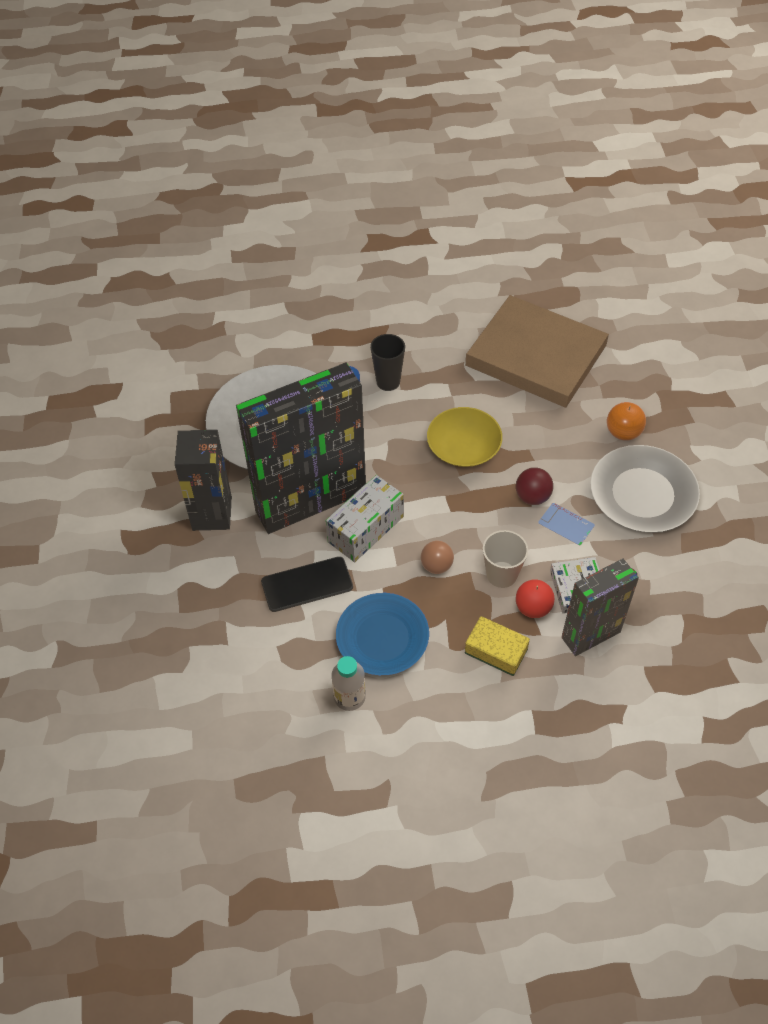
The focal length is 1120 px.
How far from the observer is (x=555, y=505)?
200.0 centimetres

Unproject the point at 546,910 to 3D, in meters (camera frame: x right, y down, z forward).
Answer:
(0.232, 0.568, 1.598)

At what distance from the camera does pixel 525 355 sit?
2163 millimetres

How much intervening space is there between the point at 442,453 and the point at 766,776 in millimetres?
781

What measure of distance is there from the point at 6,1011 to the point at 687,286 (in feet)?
5.899

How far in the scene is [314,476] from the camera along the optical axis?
6.256 ft

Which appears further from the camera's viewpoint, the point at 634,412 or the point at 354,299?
the point at 354,299

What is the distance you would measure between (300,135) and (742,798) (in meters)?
1.764

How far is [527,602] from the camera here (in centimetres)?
183.0

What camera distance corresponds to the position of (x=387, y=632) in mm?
1854

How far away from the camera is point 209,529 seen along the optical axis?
1.977 m

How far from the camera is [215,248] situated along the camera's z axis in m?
2.396

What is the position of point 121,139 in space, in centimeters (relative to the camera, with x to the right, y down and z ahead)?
(-61.2, -86.8, 261.3)

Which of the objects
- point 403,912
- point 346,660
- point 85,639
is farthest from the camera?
point 85,639

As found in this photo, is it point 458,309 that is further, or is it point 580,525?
point 458,309

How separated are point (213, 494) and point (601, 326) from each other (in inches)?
34.60

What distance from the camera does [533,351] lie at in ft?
7.114

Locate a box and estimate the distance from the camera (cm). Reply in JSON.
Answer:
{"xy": [365, 518], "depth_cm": 190.5}
